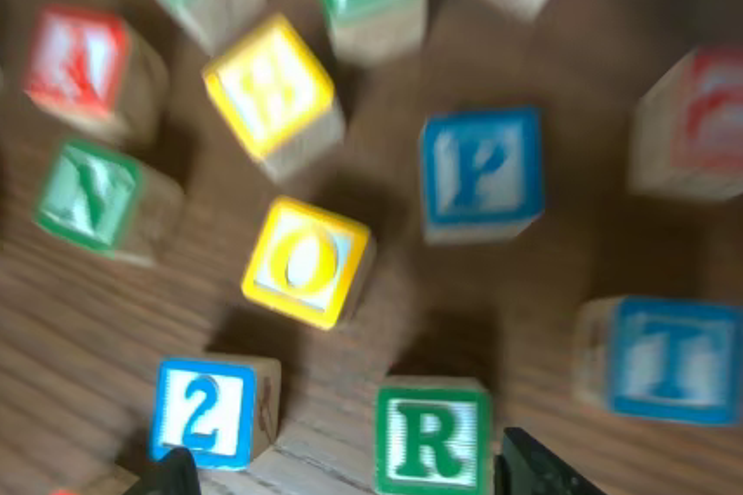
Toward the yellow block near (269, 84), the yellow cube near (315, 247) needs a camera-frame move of 13mm left, 49mm up and 5mm forward.
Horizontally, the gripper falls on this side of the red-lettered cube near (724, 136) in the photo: left
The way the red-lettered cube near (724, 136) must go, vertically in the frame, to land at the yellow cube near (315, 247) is down.
